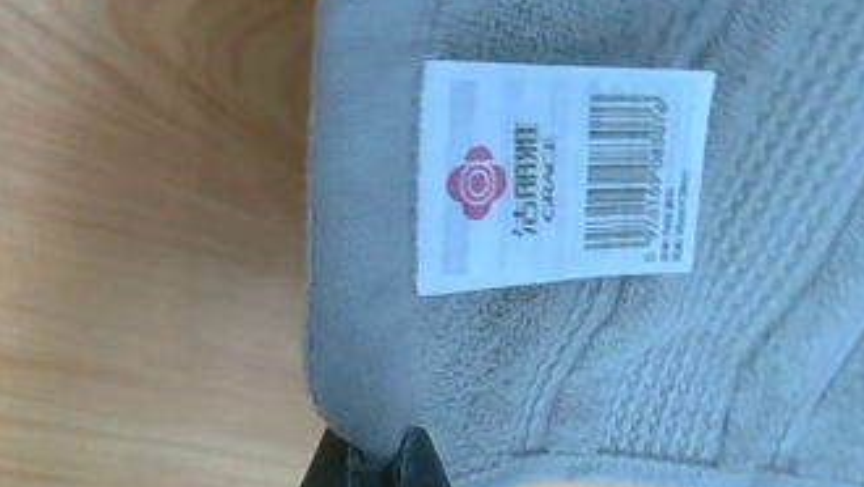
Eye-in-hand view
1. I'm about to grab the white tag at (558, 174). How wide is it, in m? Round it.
0.03 meters
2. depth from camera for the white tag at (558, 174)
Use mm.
159 millimeters
